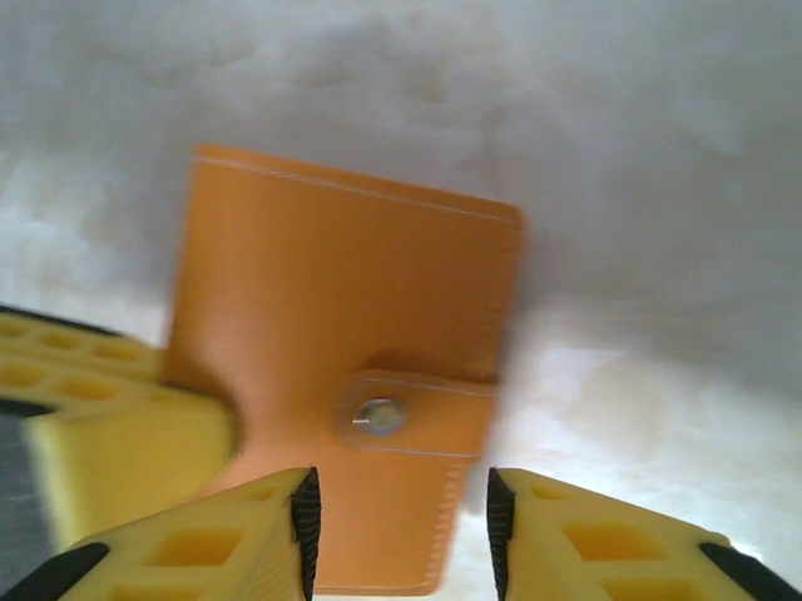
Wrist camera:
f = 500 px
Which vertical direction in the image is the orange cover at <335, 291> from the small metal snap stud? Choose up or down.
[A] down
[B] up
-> B
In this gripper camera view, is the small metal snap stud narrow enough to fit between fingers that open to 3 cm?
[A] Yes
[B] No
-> A
